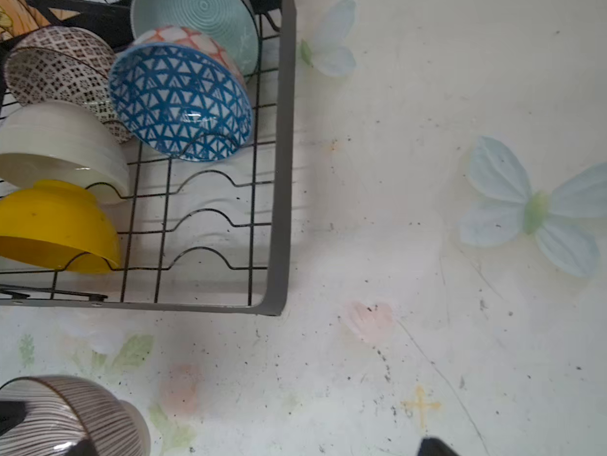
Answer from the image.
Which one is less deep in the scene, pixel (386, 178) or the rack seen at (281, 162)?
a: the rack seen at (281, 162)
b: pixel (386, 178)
a

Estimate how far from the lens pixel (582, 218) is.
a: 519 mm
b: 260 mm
b

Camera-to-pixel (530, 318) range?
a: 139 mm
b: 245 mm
b

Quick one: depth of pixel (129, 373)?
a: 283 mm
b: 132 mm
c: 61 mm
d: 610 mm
a

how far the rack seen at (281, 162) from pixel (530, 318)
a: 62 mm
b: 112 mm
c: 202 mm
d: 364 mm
c

